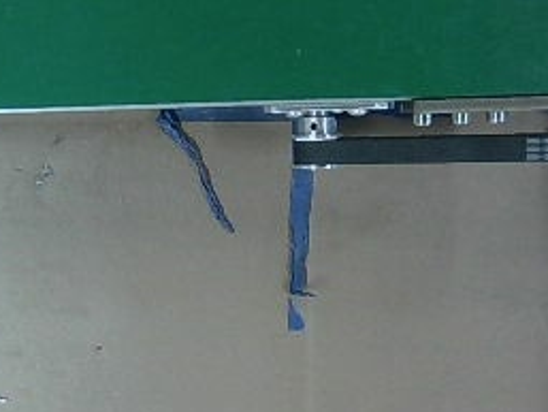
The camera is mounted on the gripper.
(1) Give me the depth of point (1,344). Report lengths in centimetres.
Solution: About 45.1 centimetres from the camera.
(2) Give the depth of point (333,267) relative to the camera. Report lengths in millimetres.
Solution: Roughly 460 millimetres from the viewpoint.
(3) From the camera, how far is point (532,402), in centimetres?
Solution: 47.4 centimetres from the camera.
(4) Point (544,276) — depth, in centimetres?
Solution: Maybe 46.8 centimetres.
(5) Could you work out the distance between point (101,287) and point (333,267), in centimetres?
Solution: Around 10.7 centimetres, point to point.
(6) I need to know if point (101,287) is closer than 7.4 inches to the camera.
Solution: nope
